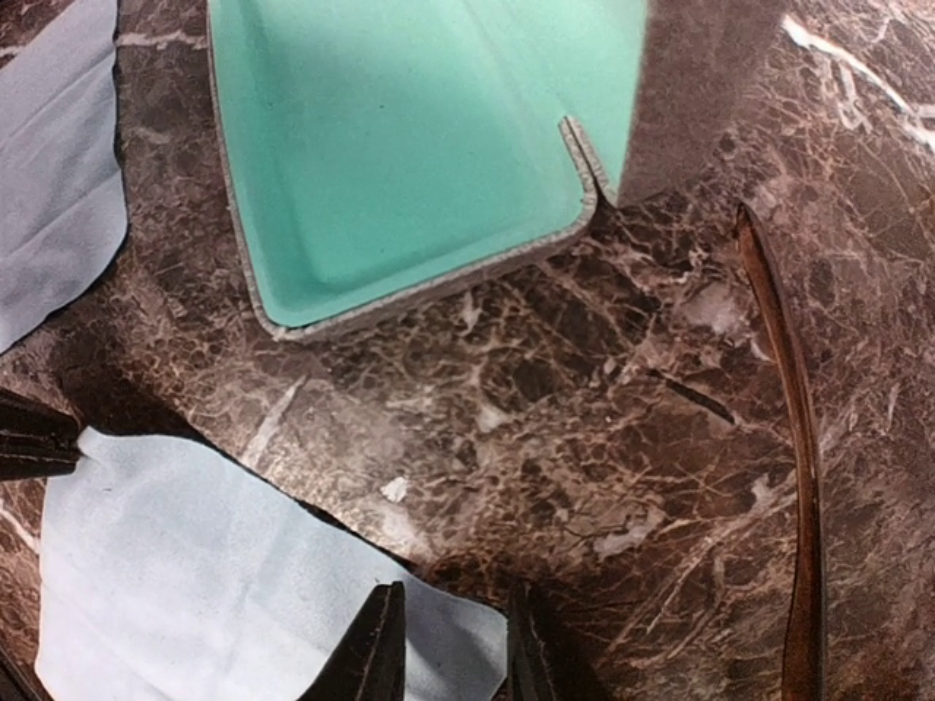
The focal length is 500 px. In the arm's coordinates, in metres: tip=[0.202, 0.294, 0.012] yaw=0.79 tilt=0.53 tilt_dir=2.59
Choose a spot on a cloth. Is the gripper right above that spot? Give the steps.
Cloth: at (221, 586)
Where the gripper would land: (458, 597)
Error right in the image ≈ -0.059 m
Error up in the image ≈ -0.005 m (measured parallel to the ground, though from here the point appears above the landing spot)
Image right, in the arm's axes = (cos(yaw), sin(yaw)) = (cos(0.79), sin(0.79)) = (0.704, 0.710)
Image up, in the arm's axes = (-sin(yaw), cos(yaw)) = (-0.710, 0.704)
Move = error right × image right + error up × image up = -0.059 × (0.704, 0.710) + (-0.005) × (-0.710, 0.704) = (-0.038, -0.045) m
New position = tip + move = (0.202, 0.294) + (-0.038, -0.045) = (0.164, 0.249) m
Length of the move = √((-0.038)² + (-0.045)²) = 0.059 m
Lined up (within 0.02 m)? 0.059 ≥ 0.02, so no
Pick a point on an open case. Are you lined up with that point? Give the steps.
Open case: at (396, 162)
Where the gripper would land: (458, 597)
Error right in the image ≈ -0.012 m
Error up in the image ≈ 0.093 m
Image right, in the arm's axes = (cos(yaw), sin(yaw)) = (cos(0.79), sin(0.79)) = (0.704, 0.710)
Image up, in the arm's axes = (-sin(yaw), cos(yaw)) = (-0.710, 0.704)
Move = error right × image right + error up × image up = -0.012 × (0.704, 0.710) + 0.093 × (-0.710, 0.704) = (-0.074, 0.057) m
New position = tip + move = (0.202, 0.294) + (-0.074, 0.057) = (0.128, 0.351) m
Length of the move = √((-0.074)² + 0.057²) = 0.093 m
Lined up (within 0.02 m)? 0.093 ≥ 0.02, so no
